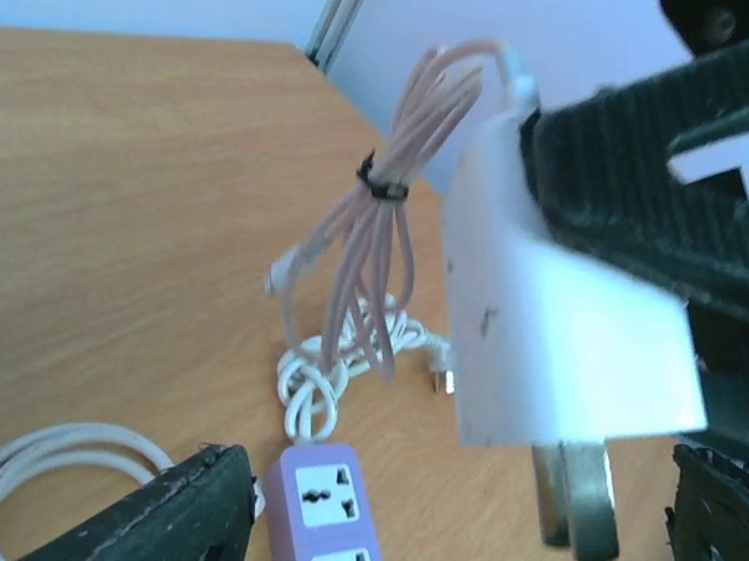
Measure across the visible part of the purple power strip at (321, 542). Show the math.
Actual size ≈ 5.6 cm
Edge pixels: (271, 550), (374, 535)
Size in the image = √((374 - 271)² + (550 - 535)²) = 104 px
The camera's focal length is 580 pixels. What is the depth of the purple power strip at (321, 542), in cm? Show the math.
Distance from the camera = focal length · actual size / size in the image = 580 · 5.6 / 104 = 31.2 cm
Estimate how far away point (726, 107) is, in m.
0.070
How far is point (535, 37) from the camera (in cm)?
62.5
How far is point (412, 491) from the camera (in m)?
0.393
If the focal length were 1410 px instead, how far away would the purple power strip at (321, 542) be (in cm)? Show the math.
Distance from the camera = focal length · actual size / size in the image = 1410 · 5.6 / 104 = 75.9 cm
